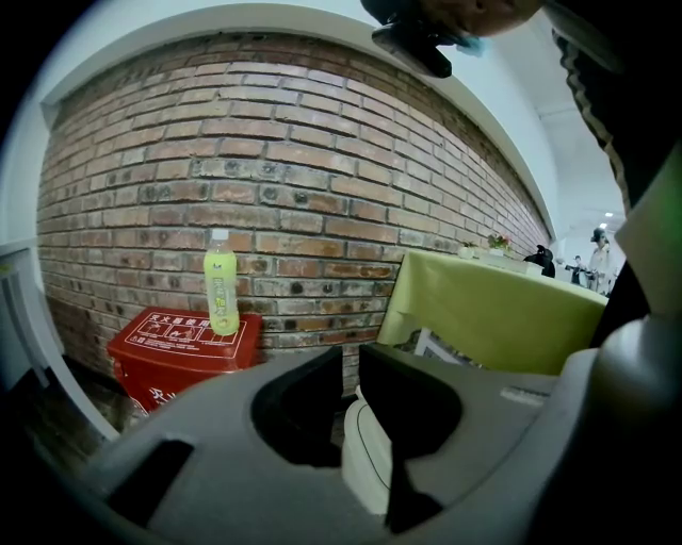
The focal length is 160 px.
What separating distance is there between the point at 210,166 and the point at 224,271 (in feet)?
0.918

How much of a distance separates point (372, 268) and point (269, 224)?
0.318 m

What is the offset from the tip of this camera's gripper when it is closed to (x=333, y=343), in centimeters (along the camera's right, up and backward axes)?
(-4.6, -19.1, -39.6)

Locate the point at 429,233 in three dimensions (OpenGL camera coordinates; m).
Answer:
(0.311, 0.133, -0.538)

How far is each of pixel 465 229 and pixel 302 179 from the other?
0.684 m

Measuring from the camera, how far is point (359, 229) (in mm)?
447

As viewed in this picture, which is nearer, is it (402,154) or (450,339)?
(450,339)

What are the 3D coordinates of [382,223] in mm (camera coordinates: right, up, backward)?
(113, 143, -469)

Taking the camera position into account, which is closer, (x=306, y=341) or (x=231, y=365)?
(x=231, y=365)

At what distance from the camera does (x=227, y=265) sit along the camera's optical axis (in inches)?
10.29

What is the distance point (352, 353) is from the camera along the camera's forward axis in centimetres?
54.4

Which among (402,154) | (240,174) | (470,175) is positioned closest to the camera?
(240,174)

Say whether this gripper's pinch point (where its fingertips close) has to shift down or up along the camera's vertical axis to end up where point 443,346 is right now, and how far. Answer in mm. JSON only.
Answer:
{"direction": "down", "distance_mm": 154}

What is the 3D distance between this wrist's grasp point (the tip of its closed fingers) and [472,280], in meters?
0.323

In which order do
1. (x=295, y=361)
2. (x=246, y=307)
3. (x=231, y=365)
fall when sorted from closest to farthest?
(x=295, y=361) < (x=231, y=365) < (x=246, y=307)

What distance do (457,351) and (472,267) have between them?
19.3 cm

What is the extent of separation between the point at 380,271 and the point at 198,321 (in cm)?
52.2

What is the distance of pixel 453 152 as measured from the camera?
50.2 centimetres

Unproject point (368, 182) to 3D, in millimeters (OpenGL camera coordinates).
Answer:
(68, 251, -425)

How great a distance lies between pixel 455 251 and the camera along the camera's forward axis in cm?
60.8

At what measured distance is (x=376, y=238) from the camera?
0.470 metres

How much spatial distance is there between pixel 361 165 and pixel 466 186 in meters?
0.513

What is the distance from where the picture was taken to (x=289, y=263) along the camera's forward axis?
1.330 ft

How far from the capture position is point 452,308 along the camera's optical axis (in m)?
0.332

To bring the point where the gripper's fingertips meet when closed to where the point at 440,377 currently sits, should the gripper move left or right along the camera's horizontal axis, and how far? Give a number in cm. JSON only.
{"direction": "right", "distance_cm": 2.9}

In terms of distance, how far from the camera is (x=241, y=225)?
34.4 centimetres

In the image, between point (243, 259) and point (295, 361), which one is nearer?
point (295, 361)
